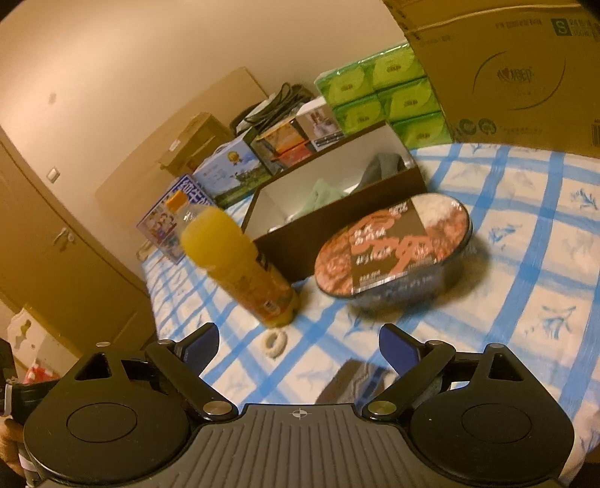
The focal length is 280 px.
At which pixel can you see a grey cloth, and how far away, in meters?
(383,167), 0.526 meters

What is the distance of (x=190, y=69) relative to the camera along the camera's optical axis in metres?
1.499

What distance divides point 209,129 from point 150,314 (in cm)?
135.1

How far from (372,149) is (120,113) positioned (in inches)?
66.54

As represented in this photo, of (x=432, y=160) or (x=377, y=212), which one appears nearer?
(x=377, y=212)

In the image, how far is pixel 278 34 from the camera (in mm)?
1212

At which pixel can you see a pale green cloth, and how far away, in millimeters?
(319,193), 565 millimeters

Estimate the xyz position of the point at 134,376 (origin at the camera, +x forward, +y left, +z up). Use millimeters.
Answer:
(77, 55, -39)

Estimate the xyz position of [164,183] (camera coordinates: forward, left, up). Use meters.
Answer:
(1.604, 0.863, 0.487)

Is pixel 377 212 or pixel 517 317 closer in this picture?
pixel 517 317

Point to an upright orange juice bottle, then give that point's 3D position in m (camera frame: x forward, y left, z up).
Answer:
(240, 263), at (0.401, 0.085, -0.005)

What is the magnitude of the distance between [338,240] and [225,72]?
1.873 metres

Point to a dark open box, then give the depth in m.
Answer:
[323,225], 0.433 m

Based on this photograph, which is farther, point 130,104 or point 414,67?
point 130,104

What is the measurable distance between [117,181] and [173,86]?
0.730m

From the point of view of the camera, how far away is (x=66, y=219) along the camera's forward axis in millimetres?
1369

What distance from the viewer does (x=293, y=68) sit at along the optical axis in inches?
55.15

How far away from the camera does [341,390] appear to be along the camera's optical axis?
0.306 m

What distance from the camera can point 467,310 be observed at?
11.68 inches

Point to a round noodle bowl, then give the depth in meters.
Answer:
[394,244], 0.327 meters

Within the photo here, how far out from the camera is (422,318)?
33.0 cm

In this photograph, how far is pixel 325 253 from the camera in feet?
1.283

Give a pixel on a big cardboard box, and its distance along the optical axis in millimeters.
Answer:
(506, 75), 298 millimeters
